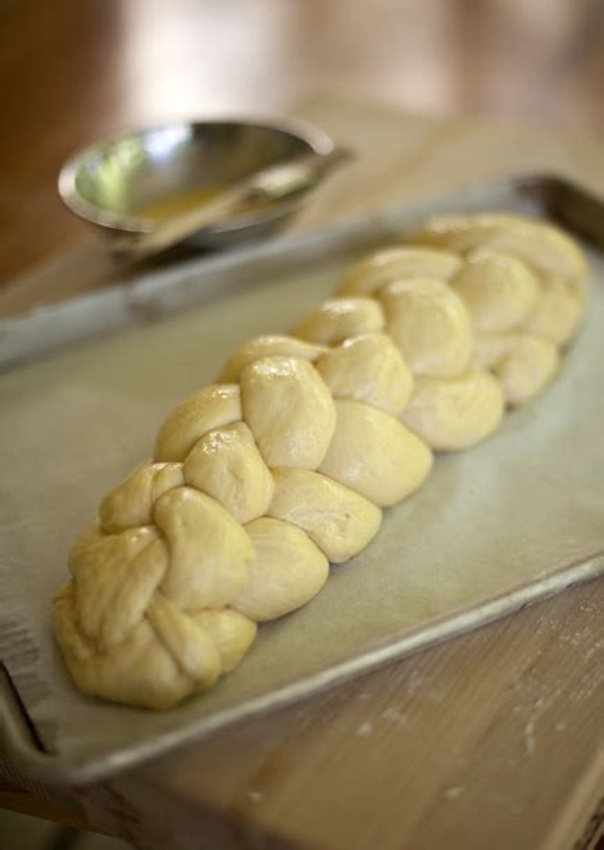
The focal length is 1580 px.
Depth comparison between the stainless steel bowl near (183, 175) and the braided challah dough near (313, 452): which is farther?
The stainless steel bowl.
How long is the stainless steel bowl near (183, 175)? Roughly is fine.
16 cm.
